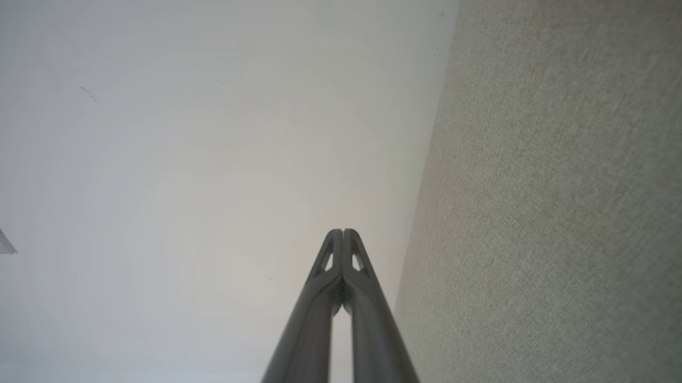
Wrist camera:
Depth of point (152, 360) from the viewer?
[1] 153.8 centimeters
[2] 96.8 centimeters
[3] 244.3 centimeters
2
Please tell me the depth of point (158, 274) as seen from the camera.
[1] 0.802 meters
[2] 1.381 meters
1
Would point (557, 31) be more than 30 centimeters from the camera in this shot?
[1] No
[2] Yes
1
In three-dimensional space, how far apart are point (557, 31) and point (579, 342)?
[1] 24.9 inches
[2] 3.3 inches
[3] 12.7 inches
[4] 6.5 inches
4
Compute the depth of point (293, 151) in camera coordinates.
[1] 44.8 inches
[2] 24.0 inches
2
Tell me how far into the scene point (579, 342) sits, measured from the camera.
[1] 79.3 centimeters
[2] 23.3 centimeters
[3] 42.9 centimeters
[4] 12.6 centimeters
4
